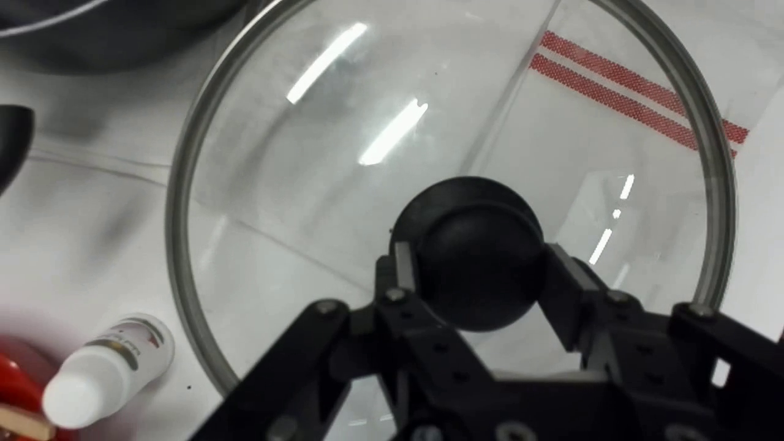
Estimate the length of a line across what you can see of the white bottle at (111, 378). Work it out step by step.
Actual size ≈ 3.9 cm
Edge pixels: (85, 343), (129, 401)
Size in pixels = √((129 - 85)² + (401 - 343)²) = 73 px
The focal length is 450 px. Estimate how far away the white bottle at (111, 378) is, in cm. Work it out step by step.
Distance from the camera = focal length × actual size / size in pixels = 450 × 3.9 / 73 = 24.0 cm
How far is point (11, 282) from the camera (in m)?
0.280
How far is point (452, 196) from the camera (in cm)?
16.7
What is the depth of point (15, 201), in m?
0.273
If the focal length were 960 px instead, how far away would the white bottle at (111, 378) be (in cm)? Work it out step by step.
Distance from the camera = focal length × actual size / size in pixels = 960 × 3.9 / 73 = 51.3 cm
